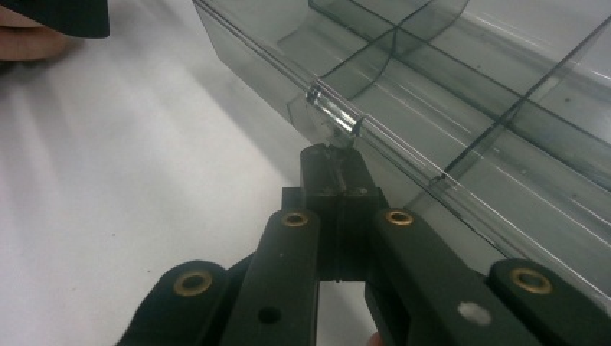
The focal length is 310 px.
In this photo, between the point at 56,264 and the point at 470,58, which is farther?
the point at 470,58

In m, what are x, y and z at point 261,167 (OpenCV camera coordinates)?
(-0.019, -0.002, 0.137)

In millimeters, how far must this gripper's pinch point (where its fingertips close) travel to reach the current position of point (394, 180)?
29

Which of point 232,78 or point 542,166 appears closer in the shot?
point 542,166

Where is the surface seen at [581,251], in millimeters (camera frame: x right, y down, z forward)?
(93, 27, 105)

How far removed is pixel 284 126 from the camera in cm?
14.8

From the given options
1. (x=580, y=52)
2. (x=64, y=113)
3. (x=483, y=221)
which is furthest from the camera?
(x=64, y=113)

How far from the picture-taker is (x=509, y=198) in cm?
11.7

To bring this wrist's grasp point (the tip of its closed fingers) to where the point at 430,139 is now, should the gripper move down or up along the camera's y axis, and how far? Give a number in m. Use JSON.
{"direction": "up", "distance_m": 0.021}

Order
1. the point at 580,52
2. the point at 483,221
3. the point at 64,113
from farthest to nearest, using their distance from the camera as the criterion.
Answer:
the point at 64,113, the point at 580,52, the point at 483,221

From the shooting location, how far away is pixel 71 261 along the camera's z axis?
125 mm

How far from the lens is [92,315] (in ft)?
0.373

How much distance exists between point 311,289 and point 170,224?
3.73 inches

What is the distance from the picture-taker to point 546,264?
10.4cm

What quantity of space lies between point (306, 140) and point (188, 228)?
0.205ft

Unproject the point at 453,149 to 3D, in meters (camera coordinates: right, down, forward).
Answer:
(0.061, -0.010, 0.129)

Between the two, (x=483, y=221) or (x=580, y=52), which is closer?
(x=483, y=221)

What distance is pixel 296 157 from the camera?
13.8cm

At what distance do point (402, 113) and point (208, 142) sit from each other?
9.1 cm

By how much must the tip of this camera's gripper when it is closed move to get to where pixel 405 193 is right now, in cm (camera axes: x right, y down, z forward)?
(2.9, 0.1, 0.7)

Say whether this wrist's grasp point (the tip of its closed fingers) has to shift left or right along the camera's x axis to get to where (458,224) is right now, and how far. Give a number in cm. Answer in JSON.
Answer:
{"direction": "right", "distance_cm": 4.7}

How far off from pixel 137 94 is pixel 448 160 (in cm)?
15.9

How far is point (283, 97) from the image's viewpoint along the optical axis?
122 mm

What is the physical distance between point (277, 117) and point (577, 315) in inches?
4.98

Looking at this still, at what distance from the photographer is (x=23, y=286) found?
12.2 centimetres

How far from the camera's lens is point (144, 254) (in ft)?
0.404

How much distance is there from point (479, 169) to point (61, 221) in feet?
0.580
